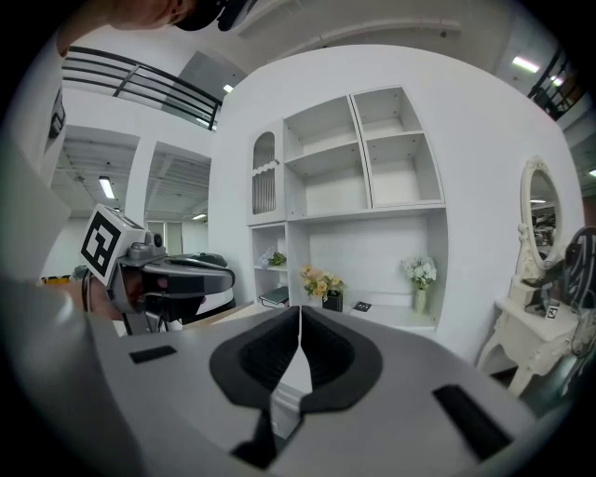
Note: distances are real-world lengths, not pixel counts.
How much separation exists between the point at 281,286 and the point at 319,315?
101.6 centimetres

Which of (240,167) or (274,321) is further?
(240,167)

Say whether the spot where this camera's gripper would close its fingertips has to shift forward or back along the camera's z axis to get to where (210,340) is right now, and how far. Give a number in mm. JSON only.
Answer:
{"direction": "back", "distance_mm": 59}

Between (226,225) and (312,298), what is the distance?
115.2 centimetres

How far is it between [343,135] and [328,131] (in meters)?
0.117

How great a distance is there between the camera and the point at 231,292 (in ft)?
3.691

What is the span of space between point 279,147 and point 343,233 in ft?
2.052

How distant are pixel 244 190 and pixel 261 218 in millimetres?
648

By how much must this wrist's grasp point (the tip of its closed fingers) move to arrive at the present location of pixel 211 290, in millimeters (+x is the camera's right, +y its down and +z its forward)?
(-97, 7, 36)

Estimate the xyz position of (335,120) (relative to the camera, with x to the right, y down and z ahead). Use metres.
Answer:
(0.219, -0.749, 0.726)

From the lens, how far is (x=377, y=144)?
52.7 centimetres

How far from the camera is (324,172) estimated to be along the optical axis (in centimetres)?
85.4

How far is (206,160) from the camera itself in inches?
67.71

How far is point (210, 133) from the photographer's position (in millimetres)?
1626

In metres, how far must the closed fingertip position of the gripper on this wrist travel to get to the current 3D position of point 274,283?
0.954

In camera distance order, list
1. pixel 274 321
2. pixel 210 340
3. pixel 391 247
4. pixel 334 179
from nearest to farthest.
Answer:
pixel 210 340, pixel 274 321, pixel 391 247, pixel 334 179

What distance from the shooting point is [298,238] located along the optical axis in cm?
81.8

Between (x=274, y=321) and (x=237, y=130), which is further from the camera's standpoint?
(x=237, y=130)

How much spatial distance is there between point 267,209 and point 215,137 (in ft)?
6.461

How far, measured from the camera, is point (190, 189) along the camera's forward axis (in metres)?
3.011

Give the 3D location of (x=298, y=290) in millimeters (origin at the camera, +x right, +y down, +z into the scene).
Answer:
(-15, 299, 786)

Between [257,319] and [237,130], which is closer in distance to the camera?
[257,319]

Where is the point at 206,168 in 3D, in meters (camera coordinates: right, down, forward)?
(-1.730, -1.287, 2.128)

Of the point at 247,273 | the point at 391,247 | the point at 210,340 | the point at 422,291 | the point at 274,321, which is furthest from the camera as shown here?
the point at 247,273

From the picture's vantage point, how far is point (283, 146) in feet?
2.342

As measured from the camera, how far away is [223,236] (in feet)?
4.736

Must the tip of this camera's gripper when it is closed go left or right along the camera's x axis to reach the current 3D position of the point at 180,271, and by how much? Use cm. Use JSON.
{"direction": "left", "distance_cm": 12.3}
